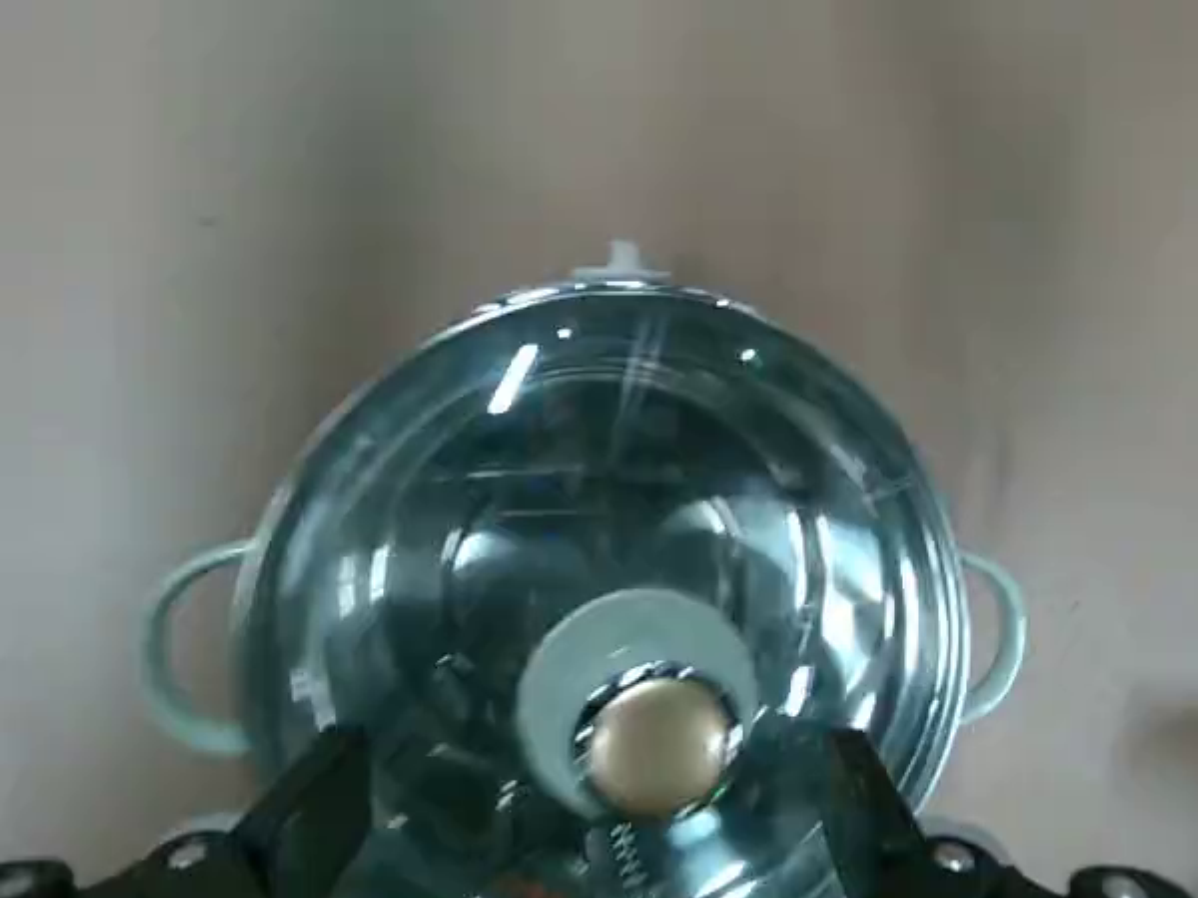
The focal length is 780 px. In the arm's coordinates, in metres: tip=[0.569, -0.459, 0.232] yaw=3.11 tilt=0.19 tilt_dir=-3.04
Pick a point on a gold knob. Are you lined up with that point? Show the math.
Gold knob: pixel (651, 741)
Where the gripper would land: (578, 661)
Error right in the image ≈ 0.018 m
Error up in the image ≈ -0.017 m
Image right, in the arm's axes = (cos(yaw), sin(yaw)) = (cos(3.11), sin(3.11)) = (-1.000, 0.032)
Image up, in the arm's axes = (-sin(yaw), cos(yaw)) = (-0.032, -1.000)
Move = error right · image right + error up · image up = 0.018 · (-1.000, 0.032) + (-0.017) · (-0.032, -1.000) = (-0.017, 0.018) m
Goal = tip + move = (0.569, -0.459) + (-0.017, 0.018) = (0.552, -0.441) m
Length of the move = √((-0.017)² + 0.018²) = 0.025 m
Lined up (within 0.02 m)? 0.025 ≥ 0.02, so no
